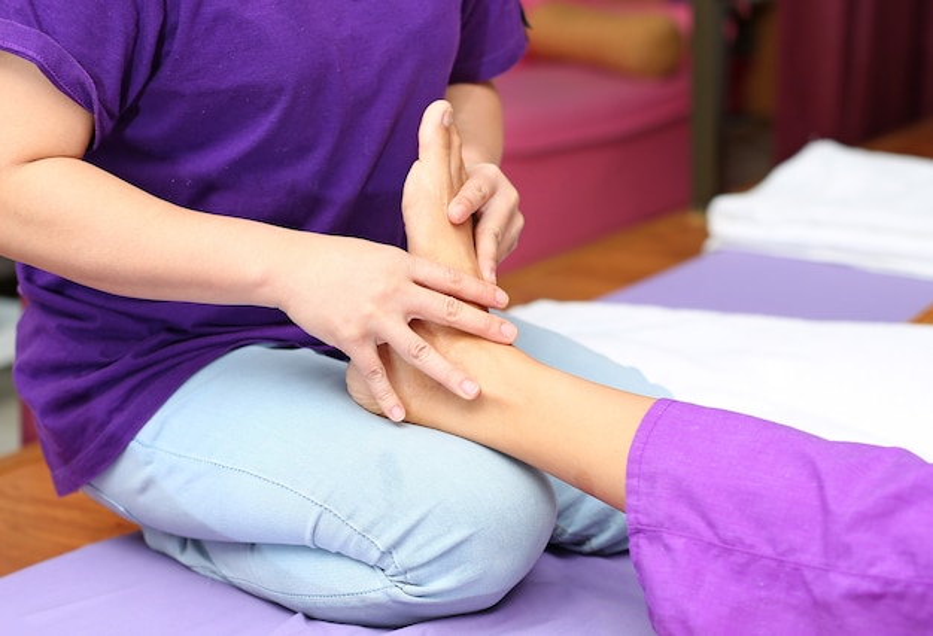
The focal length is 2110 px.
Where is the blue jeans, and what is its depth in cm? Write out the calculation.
Location: (345, 493)
Endpoints: (94, 480), (622, 520)
Span in pixels = sqrt((622 - 94)**2 + (520 - 480)**2) = 530 px
Physical span ~ 40.0 cm
Depth = focal length * physical span / span in pixels = 2110 * 40.0 / 530 = 159.2 cm
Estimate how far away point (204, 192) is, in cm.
165.3
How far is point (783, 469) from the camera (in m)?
1.456
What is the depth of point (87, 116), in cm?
153.9
